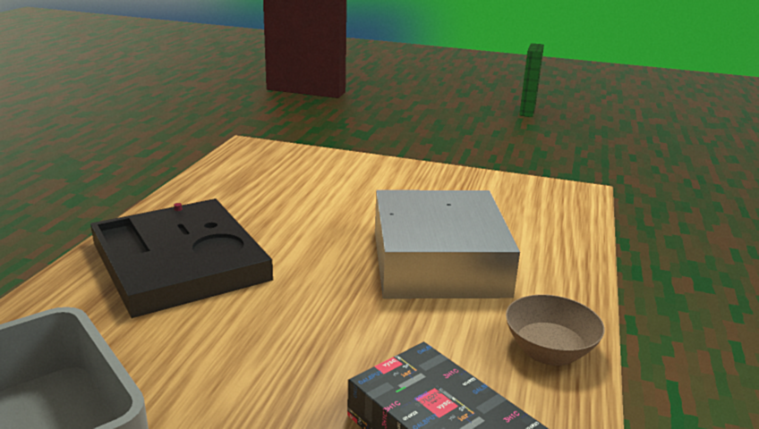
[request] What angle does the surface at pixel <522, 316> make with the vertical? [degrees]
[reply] About 32 degrees.
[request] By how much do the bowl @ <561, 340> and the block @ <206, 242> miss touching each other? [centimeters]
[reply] About 23.8 cm.
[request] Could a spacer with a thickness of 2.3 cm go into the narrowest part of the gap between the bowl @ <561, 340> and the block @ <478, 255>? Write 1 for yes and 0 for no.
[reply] 1
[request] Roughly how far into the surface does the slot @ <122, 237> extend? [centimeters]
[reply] About 0.9 cm.
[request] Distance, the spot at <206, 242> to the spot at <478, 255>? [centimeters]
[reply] About 28.6 cm.
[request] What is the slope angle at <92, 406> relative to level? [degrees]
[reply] About 0 degrees.
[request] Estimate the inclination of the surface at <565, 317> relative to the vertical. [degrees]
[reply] About 33 degrees.
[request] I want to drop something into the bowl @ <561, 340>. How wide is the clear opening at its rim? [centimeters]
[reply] About 8.3 cm.
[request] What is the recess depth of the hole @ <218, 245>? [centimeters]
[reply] About 0.5 cm.
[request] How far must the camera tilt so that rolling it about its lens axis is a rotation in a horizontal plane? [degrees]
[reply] About 64 degrees.
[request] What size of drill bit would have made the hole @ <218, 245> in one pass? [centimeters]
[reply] About 5.2 cm.
